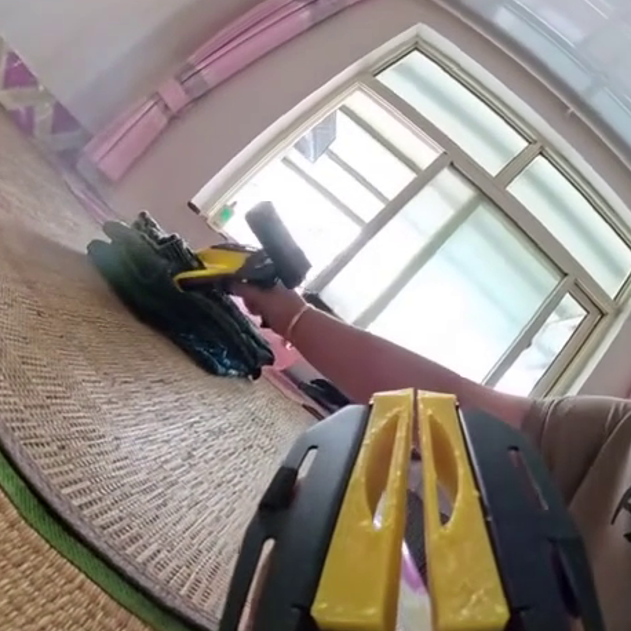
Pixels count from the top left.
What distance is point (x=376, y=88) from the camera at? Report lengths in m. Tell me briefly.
Depth: 3.01 metres.
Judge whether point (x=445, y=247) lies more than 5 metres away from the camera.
No
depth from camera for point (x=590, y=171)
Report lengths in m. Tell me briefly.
2.68 metres from the camera.
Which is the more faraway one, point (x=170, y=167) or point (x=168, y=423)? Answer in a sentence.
Point (x=170, y=167) is more distant.
